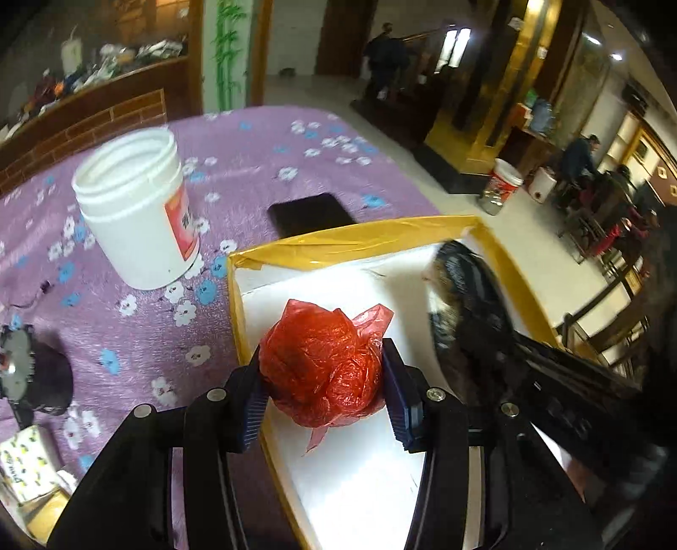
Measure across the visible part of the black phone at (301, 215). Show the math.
True size ≈ 7.8 cm
Edges: (270, 222), (345, 207)
Apparent size = √((345 − 270)² + (222 − 207)²) = 76 px
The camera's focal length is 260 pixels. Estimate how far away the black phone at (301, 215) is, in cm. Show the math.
Distance = focal length × true size ÷ apparent size = 260 × 7.8 ÷ 76 = 26.7 cm
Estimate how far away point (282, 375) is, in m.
0.088
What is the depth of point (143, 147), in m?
0.130
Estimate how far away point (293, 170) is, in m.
0.301
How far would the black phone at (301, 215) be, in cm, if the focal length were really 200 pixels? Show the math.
Distance = focal length × true size ÷ apparent size = 200 × 7.8 ÷ 76 = 20.5 cm
